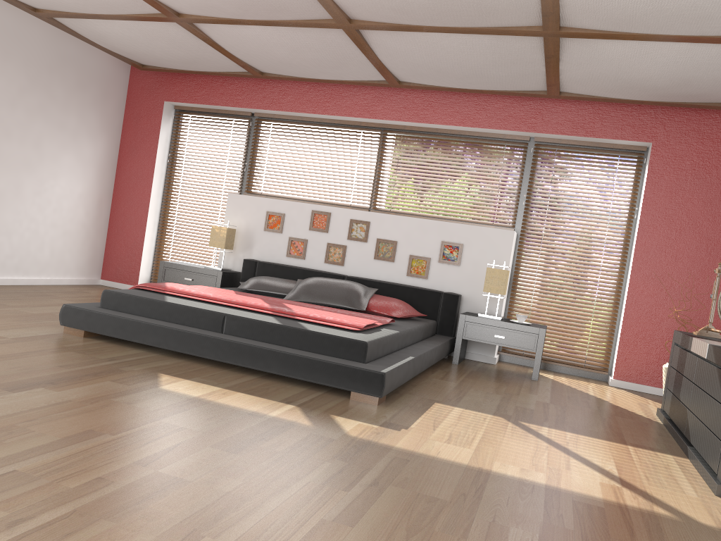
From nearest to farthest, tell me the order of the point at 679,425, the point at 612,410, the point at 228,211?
the point at 679,425 → the point at 612,410 → the point at 228,211

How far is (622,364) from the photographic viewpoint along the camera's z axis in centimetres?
534

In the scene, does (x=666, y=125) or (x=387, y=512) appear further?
(x=666, y=125)

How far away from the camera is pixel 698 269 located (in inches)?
204

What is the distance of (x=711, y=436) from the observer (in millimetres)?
2979

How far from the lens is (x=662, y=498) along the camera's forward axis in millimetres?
2552

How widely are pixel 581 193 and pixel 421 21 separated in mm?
2459

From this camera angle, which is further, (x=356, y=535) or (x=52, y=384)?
(x=52, y=384)

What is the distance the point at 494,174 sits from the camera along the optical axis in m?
5.88

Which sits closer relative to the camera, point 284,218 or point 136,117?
point 284,218

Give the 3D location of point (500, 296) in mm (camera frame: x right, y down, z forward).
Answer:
(1217, 230, 5439)

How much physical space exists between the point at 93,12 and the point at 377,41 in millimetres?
2288

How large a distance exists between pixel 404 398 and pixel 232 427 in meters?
1.31

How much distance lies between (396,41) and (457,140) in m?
1.64

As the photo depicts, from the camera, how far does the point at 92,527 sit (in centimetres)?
161

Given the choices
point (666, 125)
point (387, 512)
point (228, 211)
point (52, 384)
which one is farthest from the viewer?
point (228, 211)

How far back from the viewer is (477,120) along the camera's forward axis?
5.75 m

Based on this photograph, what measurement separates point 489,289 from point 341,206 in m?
1.83

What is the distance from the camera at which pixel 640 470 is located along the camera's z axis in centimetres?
290

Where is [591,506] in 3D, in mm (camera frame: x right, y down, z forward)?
(861, 880, 2325)

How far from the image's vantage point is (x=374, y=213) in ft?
19.5

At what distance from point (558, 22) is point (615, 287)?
2625mm

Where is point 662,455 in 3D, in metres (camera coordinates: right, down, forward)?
(1.58, 0.96, 3.25)
